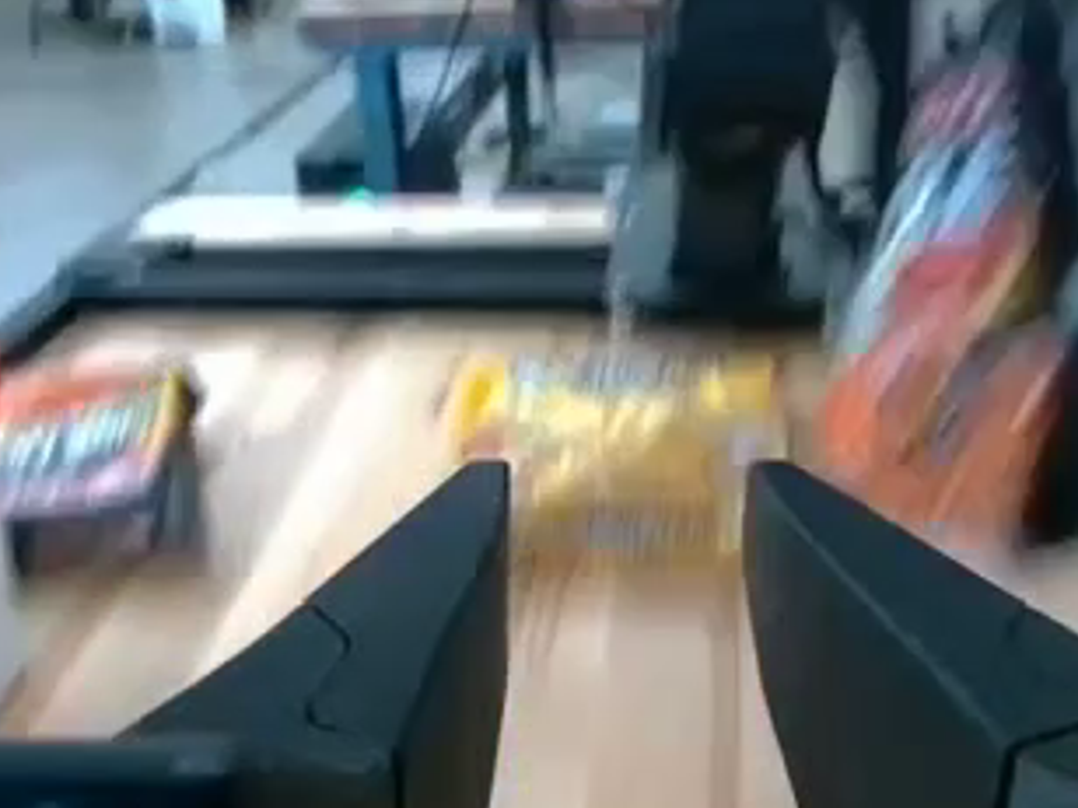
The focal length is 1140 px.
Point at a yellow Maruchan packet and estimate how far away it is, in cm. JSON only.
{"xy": [628, 431], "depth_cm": 44.0}
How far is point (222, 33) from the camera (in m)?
5.65
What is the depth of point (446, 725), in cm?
6.8
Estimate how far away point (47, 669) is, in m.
0.38
